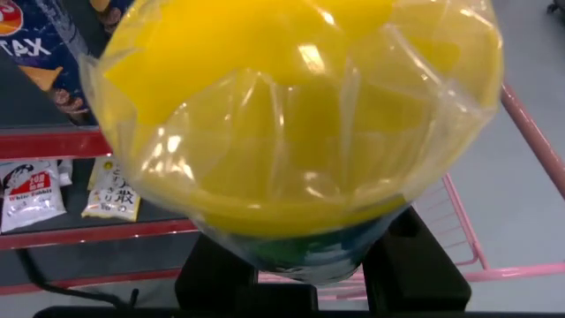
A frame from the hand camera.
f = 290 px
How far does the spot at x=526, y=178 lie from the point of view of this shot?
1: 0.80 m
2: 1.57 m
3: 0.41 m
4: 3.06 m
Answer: 2
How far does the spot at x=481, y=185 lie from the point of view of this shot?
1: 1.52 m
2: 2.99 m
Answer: 1
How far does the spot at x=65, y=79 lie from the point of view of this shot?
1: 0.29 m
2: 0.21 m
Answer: 1
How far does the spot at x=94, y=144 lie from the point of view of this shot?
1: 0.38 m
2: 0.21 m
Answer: 1
